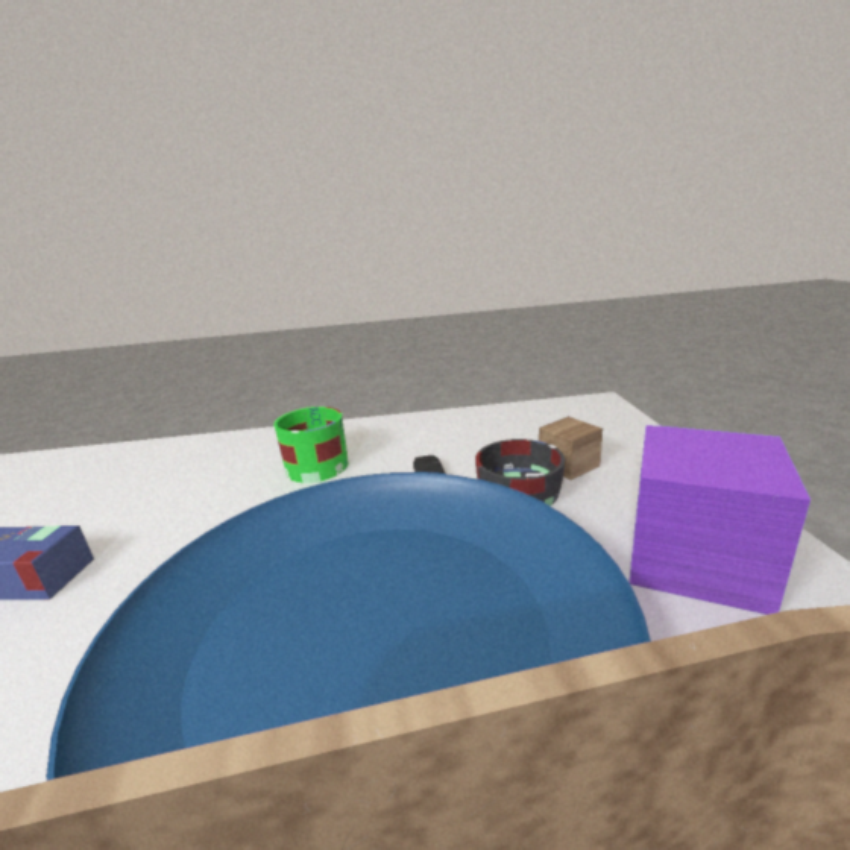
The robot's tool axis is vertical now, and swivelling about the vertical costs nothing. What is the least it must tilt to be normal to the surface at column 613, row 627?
33°
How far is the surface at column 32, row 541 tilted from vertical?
90°
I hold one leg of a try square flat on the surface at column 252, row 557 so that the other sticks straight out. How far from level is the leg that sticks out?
67°
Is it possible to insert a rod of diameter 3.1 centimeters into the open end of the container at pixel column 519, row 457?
yes
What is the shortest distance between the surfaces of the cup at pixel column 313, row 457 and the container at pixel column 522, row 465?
9.5 centimeters
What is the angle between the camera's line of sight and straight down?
67°
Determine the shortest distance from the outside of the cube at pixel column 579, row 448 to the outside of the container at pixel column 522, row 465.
0.6 centimeters
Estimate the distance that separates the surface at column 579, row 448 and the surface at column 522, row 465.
3.7 centimeters
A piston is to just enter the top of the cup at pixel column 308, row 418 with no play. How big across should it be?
4.2 centimeters
